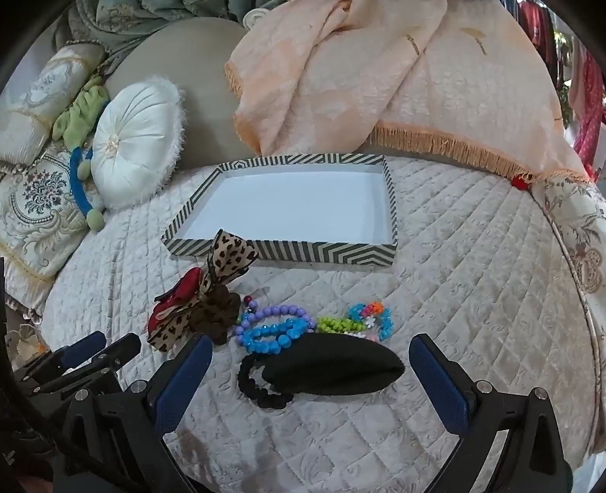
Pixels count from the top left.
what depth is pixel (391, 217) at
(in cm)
Around 29.6 centimeters.

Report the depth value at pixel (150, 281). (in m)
Around 0.306 meters.

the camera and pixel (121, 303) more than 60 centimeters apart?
No.

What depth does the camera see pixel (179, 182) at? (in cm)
Around 54.3 centimeters.

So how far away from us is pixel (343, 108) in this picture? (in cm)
Around 40.7 centimeters.

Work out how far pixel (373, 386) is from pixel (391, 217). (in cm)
Around 21.6 centimeters.

